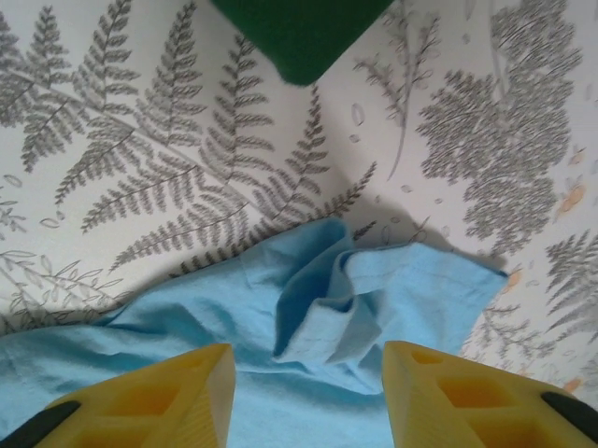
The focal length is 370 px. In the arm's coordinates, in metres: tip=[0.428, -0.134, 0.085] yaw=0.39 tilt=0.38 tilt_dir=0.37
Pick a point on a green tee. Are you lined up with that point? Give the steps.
Green tee: pixel (299, 32)
Spot straight below the gripper: (251, 249)
Error right in the image ≈ 0.014 m
Error up in the image ≈ 0.076 m
Image right, in the arm's axes = (cos(yaw), sin(yaw)) = (cos(0.39), sin(0.39)) = (0.925, 0.380)
Image up, in the arm's axes = (-sin(yaw), cos(yaw)) = (-0.380, 0.925)
Move = error right · image right + error up · image up = 0.014 · (0.925, 0.380) + 0.076 · (-0.380, 0.925) = (-0.016, 0.076) m
Target = tip + move = (0.428, -0.134) + (-0.016, 0.076) = (0.412, -0.058) m
Distance to move = √((-0.016)² + 0.076²) = 0.078 m
Lined up (within 0.02 m)? 0.078 ≥ 0.02, so no
